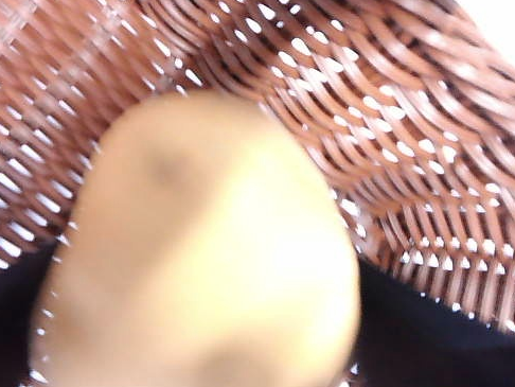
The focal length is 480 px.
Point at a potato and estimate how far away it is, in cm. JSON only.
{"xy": [196, 258], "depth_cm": 8.6}
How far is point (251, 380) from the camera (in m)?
0.087
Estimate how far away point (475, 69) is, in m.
0.131
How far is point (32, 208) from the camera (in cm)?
16.8
